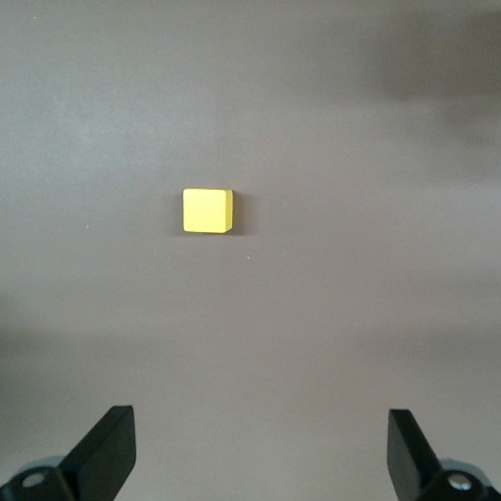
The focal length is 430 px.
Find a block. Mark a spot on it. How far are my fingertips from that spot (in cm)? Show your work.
Where the fingertips would meet: at (265, 420), depth ≈ 16.4 cm
Block: at (208, 211), depth ≈ 49.7 cm
Ahead = object depth − fingertip depth = 49.7 − 16.4 = 33.3 cm
Right of the fingertips ≈ -8.8 cm
Down from the fingertips ≈ -11.9 cm
Distance = √(ahead² + right² + down²) = √(33.3² + (-8.8)² + (-11.9)²) = 36.4 cm
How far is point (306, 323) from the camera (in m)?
0.569
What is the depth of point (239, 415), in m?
0.596
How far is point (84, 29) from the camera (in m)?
0.514
